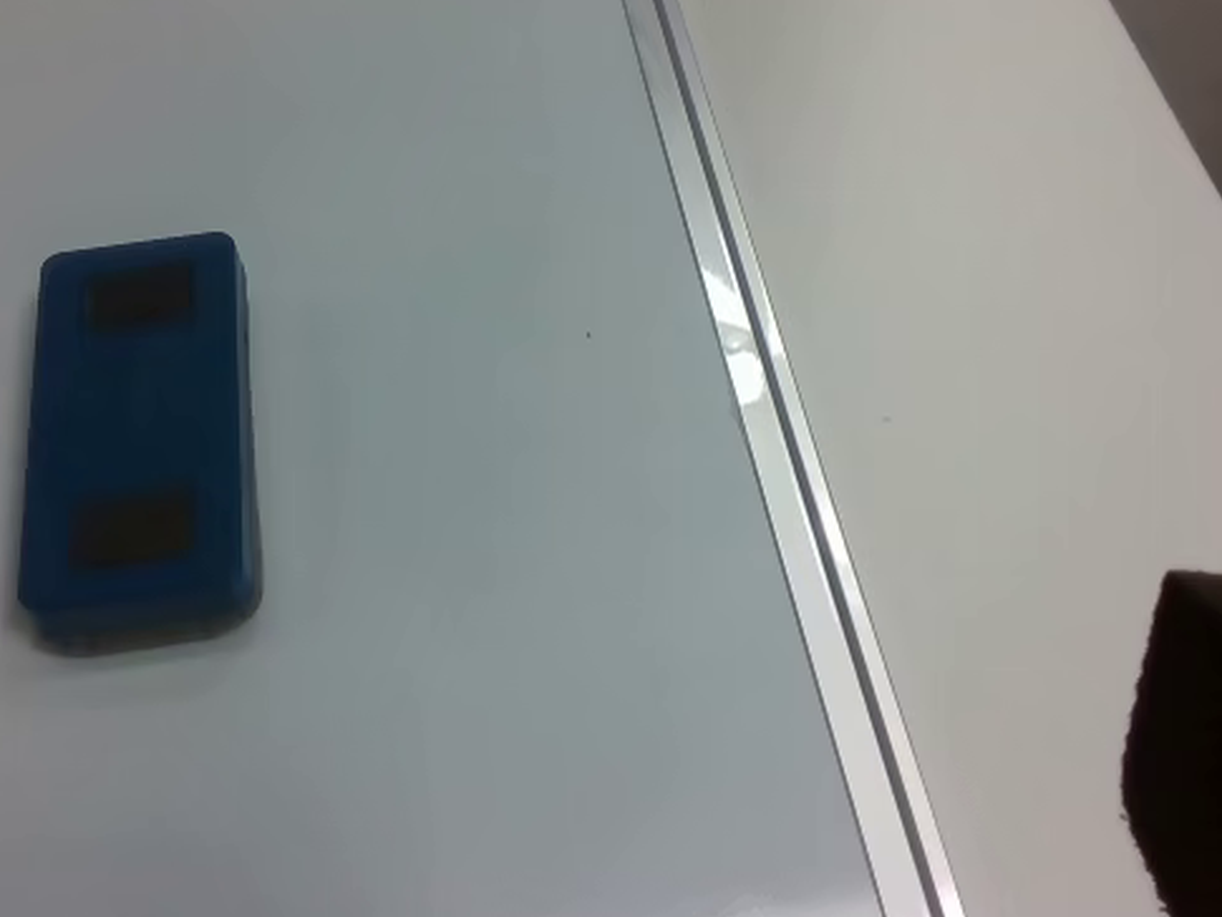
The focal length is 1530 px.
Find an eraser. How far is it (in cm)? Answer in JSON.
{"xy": [139, 442], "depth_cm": 37.8}
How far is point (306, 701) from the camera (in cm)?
35.8
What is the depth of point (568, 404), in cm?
40.6
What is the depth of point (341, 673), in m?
0.362
